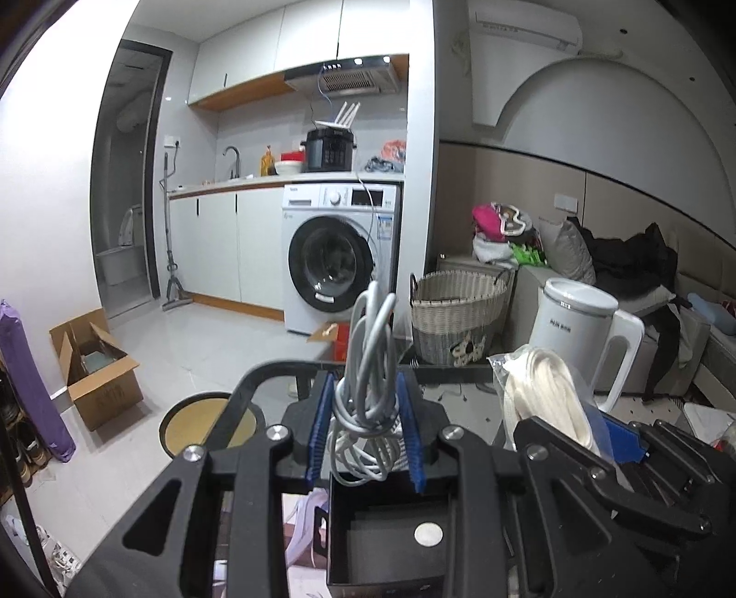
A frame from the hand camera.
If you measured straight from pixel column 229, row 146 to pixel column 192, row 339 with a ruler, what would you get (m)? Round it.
1.65 m
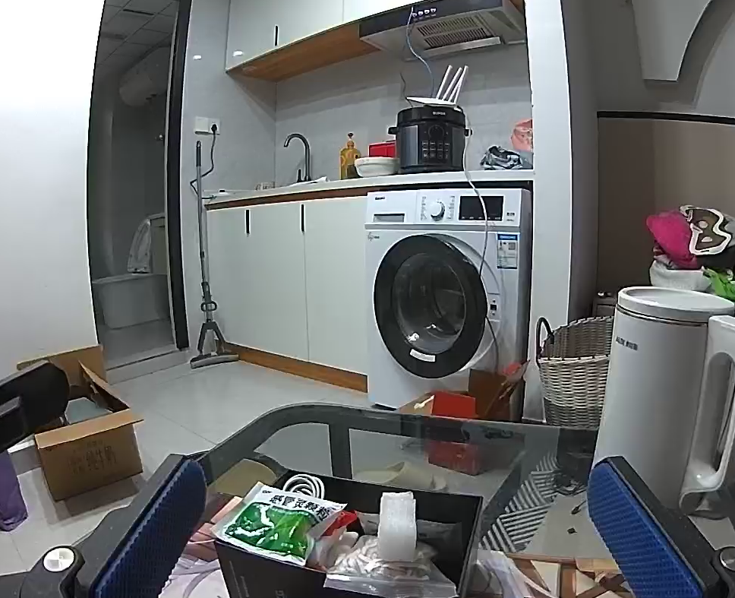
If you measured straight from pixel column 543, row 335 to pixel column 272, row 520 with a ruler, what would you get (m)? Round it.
1.11 m
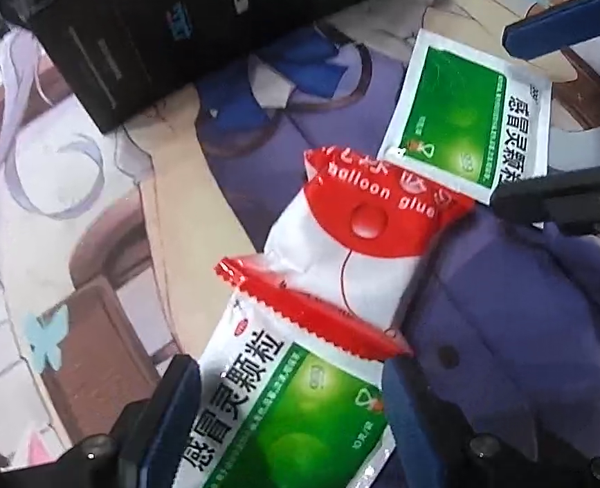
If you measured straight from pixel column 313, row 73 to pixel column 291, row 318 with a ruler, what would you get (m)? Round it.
0.11 m
